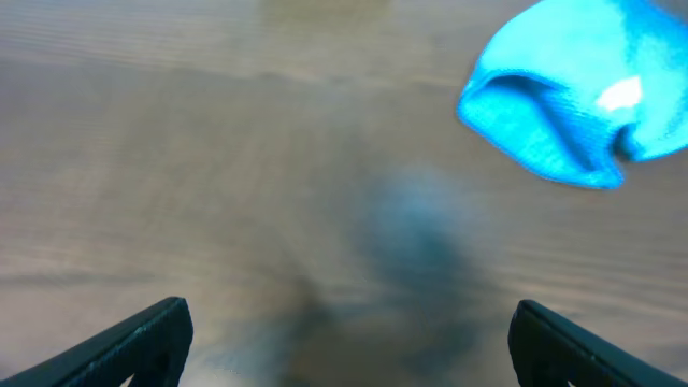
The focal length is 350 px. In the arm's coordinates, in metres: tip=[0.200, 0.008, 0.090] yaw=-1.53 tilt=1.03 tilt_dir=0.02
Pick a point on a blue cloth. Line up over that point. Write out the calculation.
Blue cloth: pixel (574, 97)
Spot straight below the gripper: (338, 366)
Error right in the picture ≈ 0.167 m
Error up in the picture ≈ 0.172 m
Picture right, in the arm's axes = (cos(yaw), sin(yaw)) = (cos(-1.53), sin(-1.53)) = (0.041, -0.999)
Picture up, in the arm's axes = (-sin(yaw), cos(yaw)) = (0.999, 0.041)
Move = error right * picture right + error up * picture up = 0.167 * (0.041, -0.999) + 0.172 * (0.999, 0.041) = (0.179, -0.160) m
Goal = tip + move = (0.200, 0.008) + (0.179, -0.160) = (0.379, -0.152) m
Distance to move = sqrt(0.179^2 + (-0.160)^2) = 0.240 m
Lined up already (within 0.02 m)? 0.240 >= 0.02, so no
